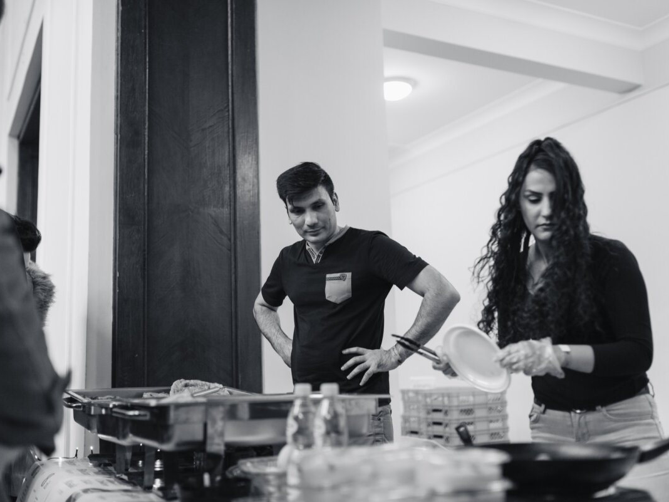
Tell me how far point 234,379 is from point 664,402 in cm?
301

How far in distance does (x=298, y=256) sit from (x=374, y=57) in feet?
3.82

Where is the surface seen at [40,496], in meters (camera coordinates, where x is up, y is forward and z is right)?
(-0.57, 1.57, -0.68)

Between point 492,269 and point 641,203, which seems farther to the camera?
point 641,203

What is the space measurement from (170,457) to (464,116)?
5.31 m

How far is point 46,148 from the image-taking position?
3147mm

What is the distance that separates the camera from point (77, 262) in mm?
2484

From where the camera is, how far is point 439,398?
16.4 ft

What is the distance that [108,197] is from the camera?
8.02 feet

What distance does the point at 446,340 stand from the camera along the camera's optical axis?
4.55 ft

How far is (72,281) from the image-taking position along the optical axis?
251 centimetres

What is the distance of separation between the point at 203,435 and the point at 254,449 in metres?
0.47

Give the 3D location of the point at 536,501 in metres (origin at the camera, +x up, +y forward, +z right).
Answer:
(-0.35, 0.94, 0.28)

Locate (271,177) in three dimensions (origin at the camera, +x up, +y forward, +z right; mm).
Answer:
(293, 2716, -251)

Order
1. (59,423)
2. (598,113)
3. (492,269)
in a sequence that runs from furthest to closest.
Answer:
1. (598,113)
2. (492,269)
3. (59,423)

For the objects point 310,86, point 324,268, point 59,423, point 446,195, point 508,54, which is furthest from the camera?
point 446,195

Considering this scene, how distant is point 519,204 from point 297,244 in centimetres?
102

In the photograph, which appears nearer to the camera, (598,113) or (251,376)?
(251,376)

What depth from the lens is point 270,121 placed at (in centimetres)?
276

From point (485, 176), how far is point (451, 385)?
6.82 feet

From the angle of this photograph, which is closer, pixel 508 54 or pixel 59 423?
pixel 59 423

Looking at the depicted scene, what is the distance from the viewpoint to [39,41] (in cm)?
362

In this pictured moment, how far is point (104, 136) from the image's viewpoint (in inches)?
97.1
